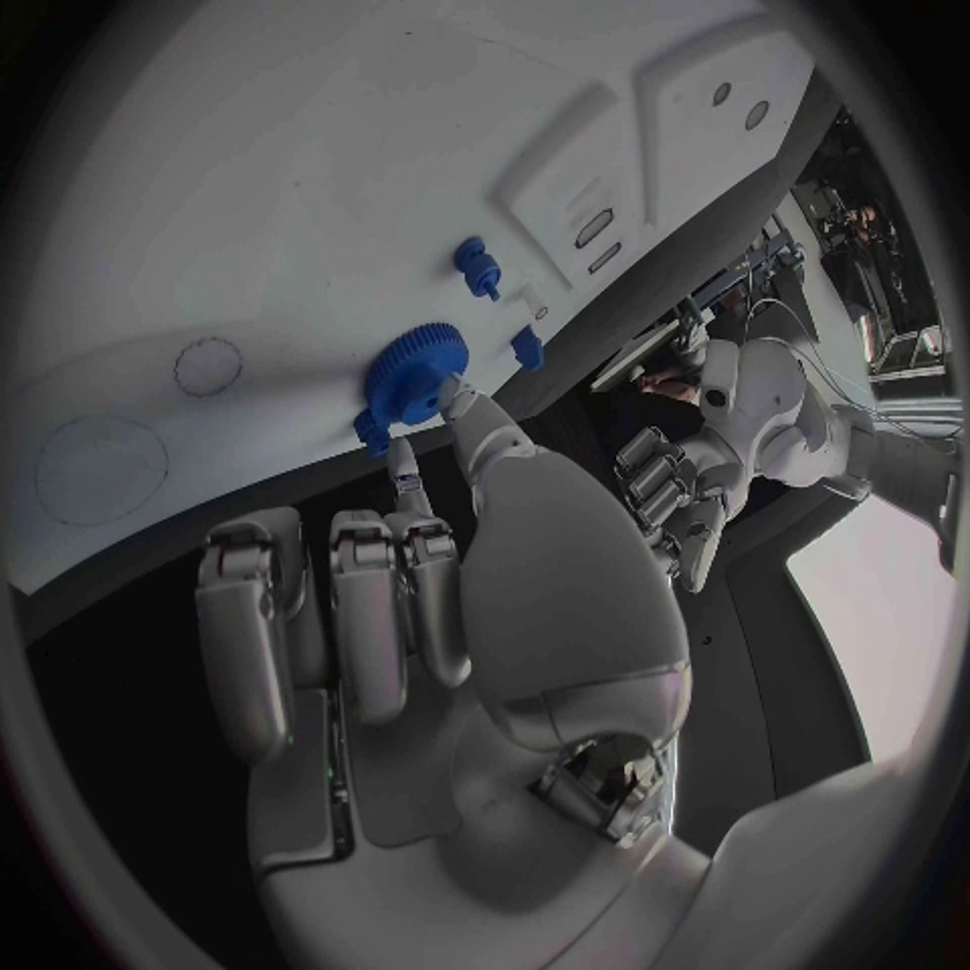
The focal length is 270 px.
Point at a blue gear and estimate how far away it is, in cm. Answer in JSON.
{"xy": [405, 378], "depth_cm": 12.9}
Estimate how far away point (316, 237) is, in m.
0.05
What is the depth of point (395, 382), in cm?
12.6
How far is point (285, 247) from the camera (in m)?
0.05
